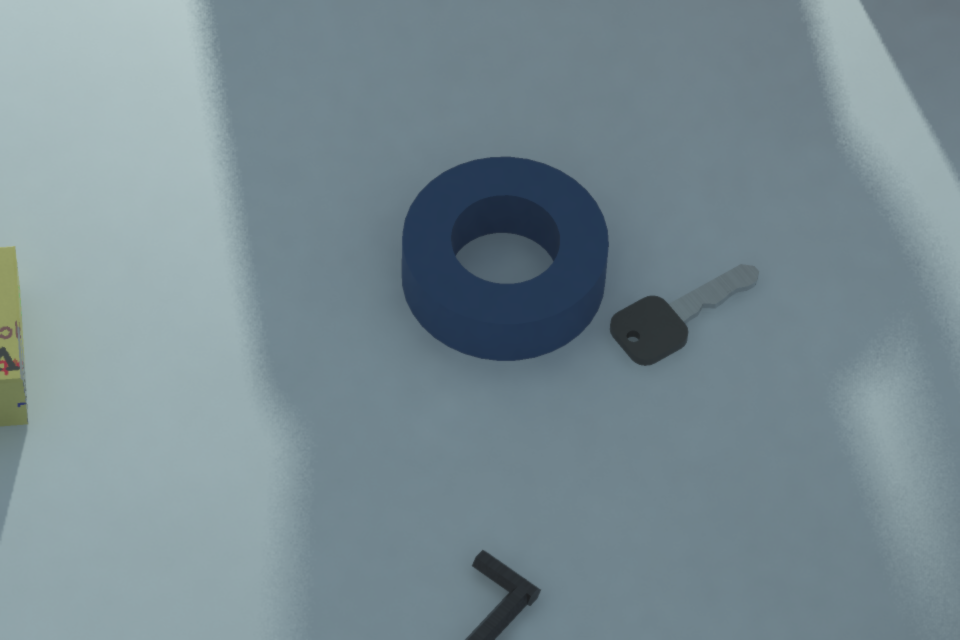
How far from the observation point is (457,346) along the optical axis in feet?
3.893

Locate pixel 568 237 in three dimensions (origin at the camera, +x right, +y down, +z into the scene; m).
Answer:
(0.026, -0.024, 1.190)

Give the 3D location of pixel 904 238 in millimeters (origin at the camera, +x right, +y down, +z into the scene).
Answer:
(127, -24, 1216)

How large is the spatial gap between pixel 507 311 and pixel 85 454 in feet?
0.420

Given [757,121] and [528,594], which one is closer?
[528,594]

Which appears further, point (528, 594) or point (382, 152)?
point (382, 152)

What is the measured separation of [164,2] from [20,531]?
196 mm

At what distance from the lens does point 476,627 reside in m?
1.132

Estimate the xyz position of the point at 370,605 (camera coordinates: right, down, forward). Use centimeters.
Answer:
(-3.1, 8.0, 113.9)

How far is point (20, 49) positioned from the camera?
124.8cm

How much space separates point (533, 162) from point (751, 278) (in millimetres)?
73

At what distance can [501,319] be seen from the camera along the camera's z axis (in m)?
1.172

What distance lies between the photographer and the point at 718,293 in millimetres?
1199

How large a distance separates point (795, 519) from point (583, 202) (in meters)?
0.116

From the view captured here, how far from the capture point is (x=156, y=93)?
124.0cm

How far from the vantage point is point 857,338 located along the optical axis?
1195 mm

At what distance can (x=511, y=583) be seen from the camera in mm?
1138

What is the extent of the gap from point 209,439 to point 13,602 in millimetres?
76

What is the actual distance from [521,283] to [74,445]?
137 millimetres

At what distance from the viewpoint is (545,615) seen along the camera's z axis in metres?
1.138
